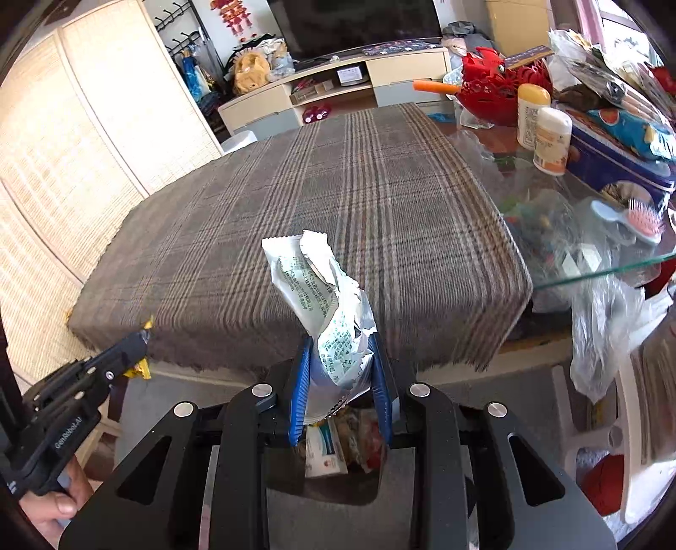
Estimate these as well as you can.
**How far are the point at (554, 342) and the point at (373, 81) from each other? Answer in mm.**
around 1503 mm

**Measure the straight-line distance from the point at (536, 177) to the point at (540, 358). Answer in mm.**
around 370 mm

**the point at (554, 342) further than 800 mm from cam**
no

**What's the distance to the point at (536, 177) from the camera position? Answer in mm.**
around 246 mm

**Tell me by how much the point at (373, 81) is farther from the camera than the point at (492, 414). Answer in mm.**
around 1114 mm

